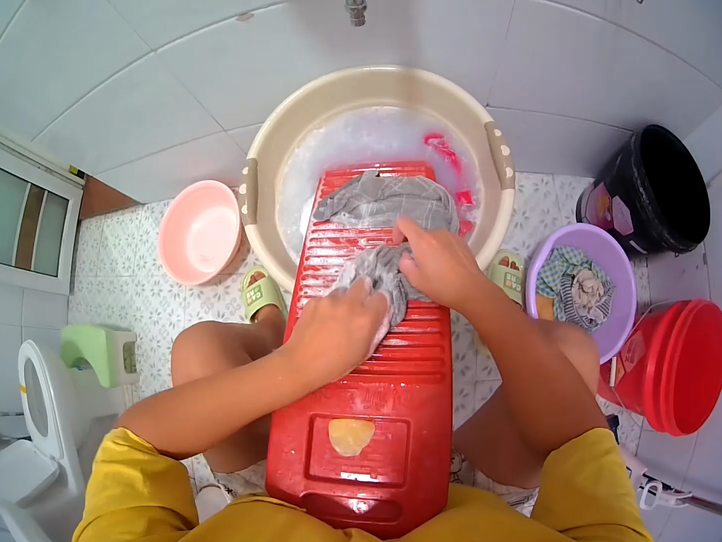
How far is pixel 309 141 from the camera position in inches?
21.05

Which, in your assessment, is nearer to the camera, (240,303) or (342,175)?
(342,175)

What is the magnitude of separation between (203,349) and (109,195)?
4.047ft

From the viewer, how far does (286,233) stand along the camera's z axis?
51.1 centimetres

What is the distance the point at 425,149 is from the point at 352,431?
1.495 feet

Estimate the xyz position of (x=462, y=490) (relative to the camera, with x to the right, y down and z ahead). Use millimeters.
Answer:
(133, 282, 306)

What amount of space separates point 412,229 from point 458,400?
0.608 meters

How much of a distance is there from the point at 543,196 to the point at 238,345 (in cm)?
92.8

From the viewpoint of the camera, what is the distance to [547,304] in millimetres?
748

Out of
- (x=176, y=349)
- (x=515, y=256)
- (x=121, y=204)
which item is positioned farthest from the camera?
(x=121, y=204)

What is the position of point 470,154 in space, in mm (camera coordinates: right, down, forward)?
(193, -202, 487)

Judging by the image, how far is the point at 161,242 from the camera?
0.860 m

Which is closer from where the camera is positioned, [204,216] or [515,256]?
[515,256]

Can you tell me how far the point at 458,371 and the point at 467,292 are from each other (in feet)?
1.762

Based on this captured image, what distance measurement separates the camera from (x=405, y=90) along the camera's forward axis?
1.590 feet

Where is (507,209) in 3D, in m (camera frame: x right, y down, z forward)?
(0.206, -0.086, 0.393)

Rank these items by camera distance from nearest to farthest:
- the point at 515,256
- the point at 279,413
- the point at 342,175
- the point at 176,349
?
1. the point at 279,413
2. the point at 176,349
3. the point at 342,175
4. the point at 515,256

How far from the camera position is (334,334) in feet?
0.905

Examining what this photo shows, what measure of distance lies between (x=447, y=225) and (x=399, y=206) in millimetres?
76

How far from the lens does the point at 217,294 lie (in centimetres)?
89.7

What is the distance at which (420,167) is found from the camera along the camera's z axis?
50.1 cm

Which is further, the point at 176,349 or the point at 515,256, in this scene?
the point at 515,256

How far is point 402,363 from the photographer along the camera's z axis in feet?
1.050
